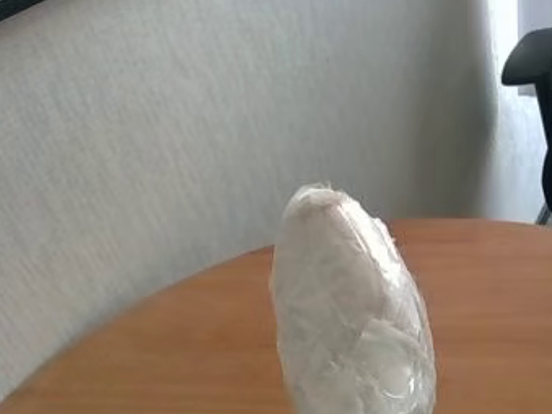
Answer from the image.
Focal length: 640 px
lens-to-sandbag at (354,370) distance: 15.2 centimetres.
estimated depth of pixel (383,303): 16.1 centimetres.
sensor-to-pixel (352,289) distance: 16.5 centimetres.
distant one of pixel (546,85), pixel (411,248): Pixel (546,85).
